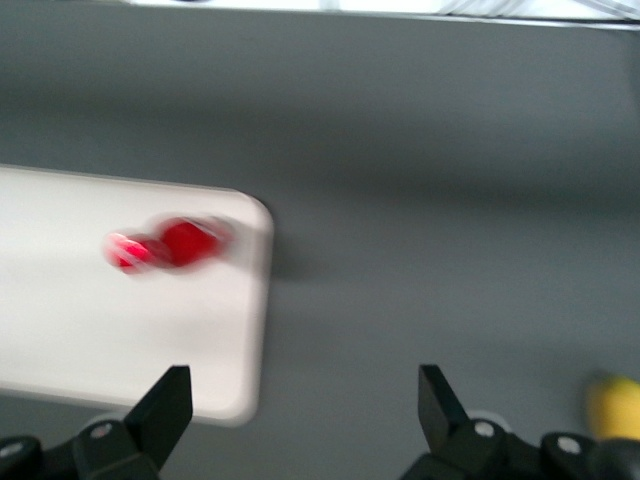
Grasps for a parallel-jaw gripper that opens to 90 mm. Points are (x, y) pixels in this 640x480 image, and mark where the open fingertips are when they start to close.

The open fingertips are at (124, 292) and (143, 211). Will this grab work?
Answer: Yes

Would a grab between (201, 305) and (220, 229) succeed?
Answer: No

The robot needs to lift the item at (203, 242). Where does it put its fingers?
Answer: [[160, 293], [165, 216]]

